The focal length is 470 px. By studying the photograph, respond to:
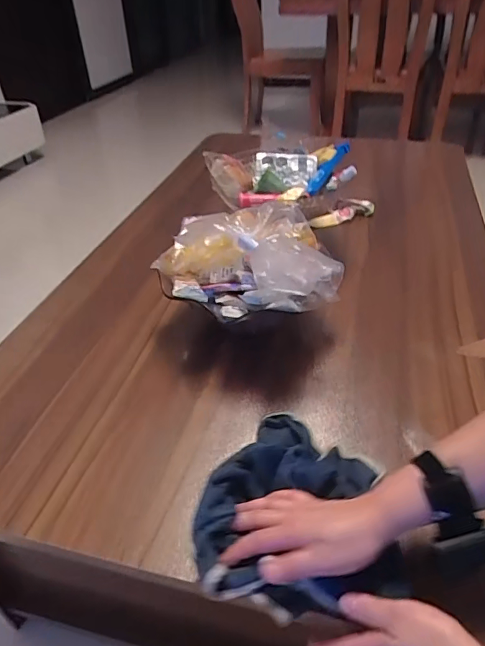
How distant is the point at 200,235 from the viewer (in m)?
0.699

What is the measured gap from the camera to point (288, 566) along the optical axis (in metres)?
0.423

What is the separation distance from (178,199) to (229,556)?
988 mm

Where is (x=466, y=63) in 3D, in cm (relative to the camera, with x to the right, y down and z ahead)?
(108.0, -125.7, 227.4)

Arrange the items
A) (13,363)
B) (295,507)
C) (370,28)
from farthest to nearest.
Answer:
(370,28) > (13,363) > (295,507)

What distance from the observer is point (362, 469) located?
1.751 ft

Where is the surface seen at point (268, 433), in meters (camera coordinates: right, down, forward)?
(0.032, 0.135, 0.578)

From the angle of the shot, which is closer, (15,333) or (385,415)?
(385,415)

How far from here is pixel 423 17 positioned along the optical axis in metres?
2.167

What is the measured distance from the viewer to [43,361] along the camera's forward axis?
739mm

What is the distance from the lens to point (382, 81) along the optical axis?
2417mm

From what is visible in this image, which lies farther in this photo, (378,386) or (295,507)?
(378,386)

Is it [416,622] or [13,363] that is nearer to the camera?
[416,622]

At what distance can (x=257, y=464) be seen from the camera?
1.758 feet

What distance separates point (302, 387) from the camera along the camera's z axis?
26.22 inches

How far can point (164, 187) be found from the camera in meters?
1.239

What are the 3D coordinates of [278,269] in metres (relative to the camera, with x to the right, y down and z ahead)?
(0.048, -0.072, 0.626)

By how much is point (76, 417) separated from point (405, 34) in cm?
236.1

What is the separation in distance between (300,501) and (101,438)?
10.66 inches

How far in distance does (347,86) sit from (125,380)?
2336 mm

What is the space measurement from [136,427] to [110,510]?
0.389 feet

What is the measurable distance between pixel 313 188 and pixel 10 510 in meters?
0.655

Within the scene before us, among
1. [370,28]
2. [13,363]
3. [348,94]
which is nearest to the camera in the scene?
[13,363]
